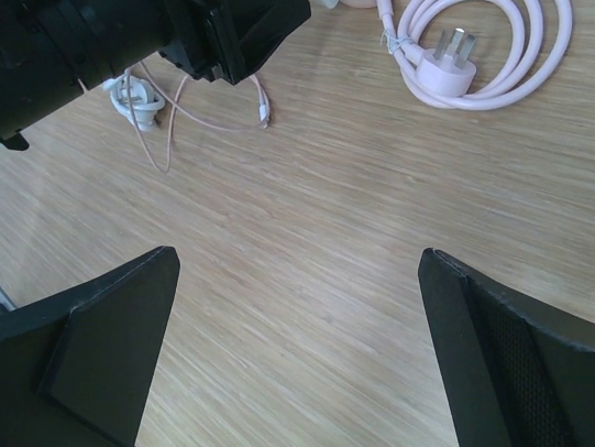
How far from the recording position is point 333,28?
351 millimetres

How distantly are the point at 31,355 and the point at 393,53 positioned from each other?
0.955 ft

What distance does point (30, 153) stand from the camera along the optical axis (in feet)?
2.212

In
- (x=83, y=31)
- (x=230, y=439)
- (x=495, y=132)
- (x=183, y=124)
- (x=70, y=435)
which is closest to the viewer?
(x=70, y=435)

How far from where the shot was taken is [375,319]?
32.0cm

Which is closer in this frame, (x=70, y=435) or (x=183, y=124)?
(x=70, y=435)

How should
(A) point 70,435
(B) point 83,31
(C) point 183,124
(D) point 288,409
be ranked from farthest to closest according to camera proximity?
(C) point 183,124
(D) point 288,409
(B) point 83,31
(A) point 70,435

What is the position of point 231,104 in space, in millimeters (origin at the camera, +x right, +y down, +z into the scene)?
(-64, -117, 417)

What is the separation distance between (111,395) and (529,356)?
9.4 cm

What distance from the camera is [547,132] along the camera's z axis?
0.257 m

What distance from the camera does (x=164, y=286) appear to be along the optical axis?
0.466ft

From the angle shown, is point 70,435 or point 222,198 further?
point 222,198

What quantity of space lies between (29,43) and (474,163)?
26.0cm

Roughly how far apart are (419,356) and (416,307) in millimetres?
33

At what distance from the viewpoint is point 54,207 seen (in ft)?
2.033

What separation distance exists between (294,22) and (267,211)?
0.161 metres

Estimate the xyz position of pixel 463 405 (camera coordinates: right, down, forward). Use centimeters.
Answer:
(4.3, 4.7, 11.1)

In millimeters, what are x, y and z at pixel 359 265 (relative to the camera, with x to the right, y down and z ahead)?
(47, 32, 330)

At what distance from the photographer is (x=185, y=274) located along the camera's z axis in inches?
17.59

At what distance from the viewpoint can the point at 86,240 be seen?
1.847ft

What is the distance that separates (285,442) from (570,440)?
1.100 ft

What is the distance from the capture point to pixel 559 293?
25.1 centimetres

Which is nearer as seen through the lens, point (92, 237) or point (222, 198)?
point (222, 198)
